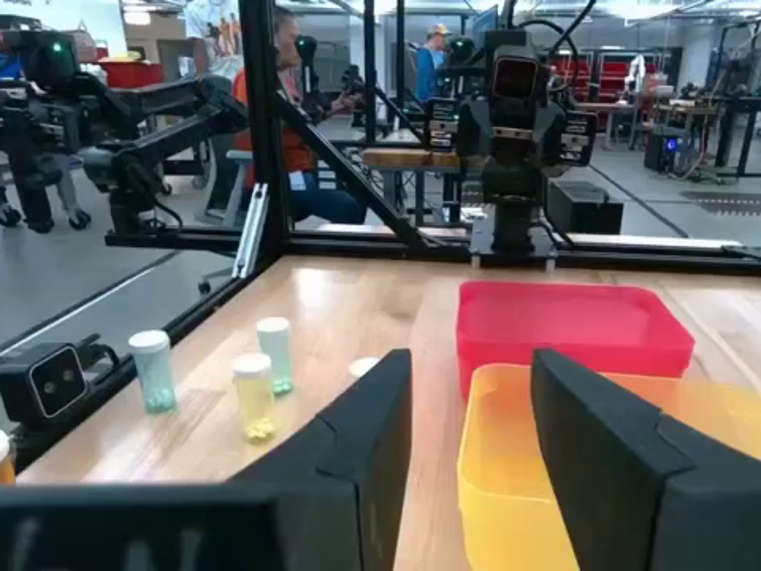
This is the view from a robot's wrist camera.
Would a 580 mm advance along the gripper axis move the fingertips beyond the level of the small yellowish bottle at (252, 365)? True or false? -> True
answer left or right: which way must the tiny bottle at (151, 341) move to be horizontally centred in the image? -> Right
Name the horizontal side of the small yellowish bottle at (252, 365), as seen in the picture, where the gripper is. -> Right
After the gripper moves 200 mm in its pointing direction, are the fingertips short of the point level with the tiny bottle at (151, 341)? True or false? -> True
